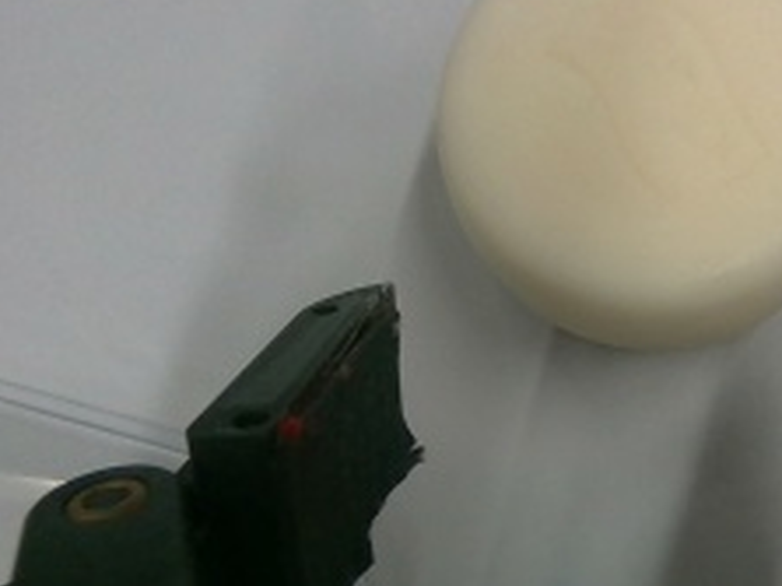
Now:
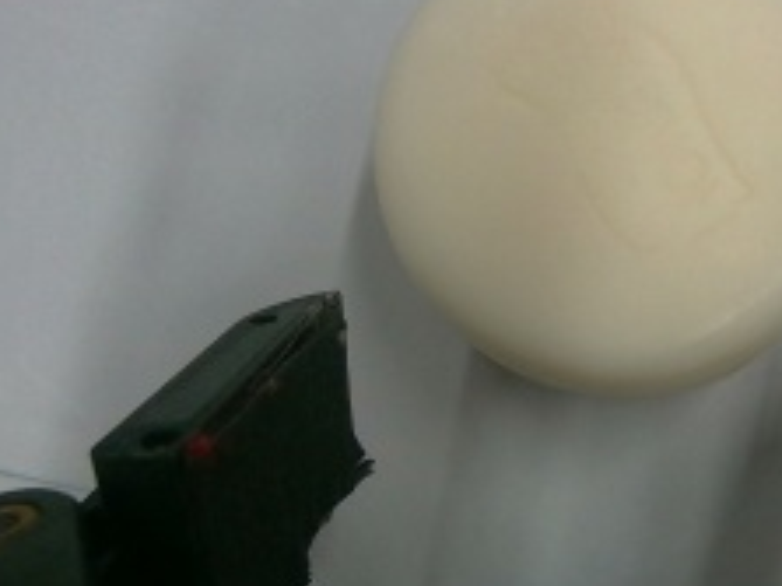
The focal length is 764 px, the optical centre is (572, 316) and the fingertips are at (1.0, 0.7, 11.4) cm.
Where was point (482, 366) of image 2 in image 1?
[521, 331]
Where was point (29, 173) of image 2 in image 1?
[134, 143]
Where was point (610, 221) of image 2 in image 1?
[643, 171]
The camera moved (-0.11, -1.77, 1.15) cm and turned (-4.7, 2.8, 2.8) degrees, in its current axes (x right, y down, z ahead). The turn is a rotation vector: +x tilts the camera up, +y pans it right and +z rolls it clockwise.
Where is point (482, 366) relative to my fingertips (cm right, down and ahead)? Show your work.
Same point in image 1: (521, 331)
Lens distortion: small
Without the rotation = (521, 331) rotated by (4.7, -2.8, -2.8) degrees = (482, 272)
Shift in y = 272 - 366 = -94 px
Pixels from centre = 272 - 316 = -44 px
Depth = (focal length * move down - pixels from centre * move ahead) / shift = (764 * (-1.77) - (-44) * 1.15) / (-94) = (-1352.28 - (-50.6)) / (-94) = -1301.68 / (-94) = 13.8 cm
Right of the camera = (x - centre x) * depth / focal length = (482 - 572) * 13.8 / 764 = -1.6 cm
Down from the camera = (y - centre y) * depth / focal length = (366 - 316) * 13.8 / 764 = 0.9 cm
Offset = (right, down, depth) - fingertips = (-1.6, 0.9, 13.8) - (1.0, 0.7, 11.4) = (-2.6, 0.2, 2.4) cm
Between the fingers? no
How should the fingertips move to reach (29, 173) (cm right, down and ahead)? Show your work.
Same point in image 1: (134, 143)
Lens distortion: small
Without the rotation = (134, 143) rotated by (4.7, -2.8, -2.8) degrees = (63, 93)
Shift in y = 93 - 173 = -80 px
Pixels from centre = 93 - 316 = -223 px
Depth = (focal length * move down - pixels from centre * move ahead) / shift = (764 * (-1.77) - (-223) * 1.15) / (-80) = (-1352.28 - (-256.45)) / (-80) = -1095.83 / (-80) = 13.7 cm
Right of the camera = (x - centre x) * depth / focal length = (29 - 572) * 13.7 / 764 = -9.7 cm
Down from the camera = (y - centre y) * depth / focal length = (173 - 316) * 13.7 / 764 = -2.6 cm
Offset = (right, down, depth) - fingertips = (-9.7, -2.6, 13.7) - (1.0, 0.7, 11.4) = (-10.7, -3.3, 2.3) cm
Between the fingers? no
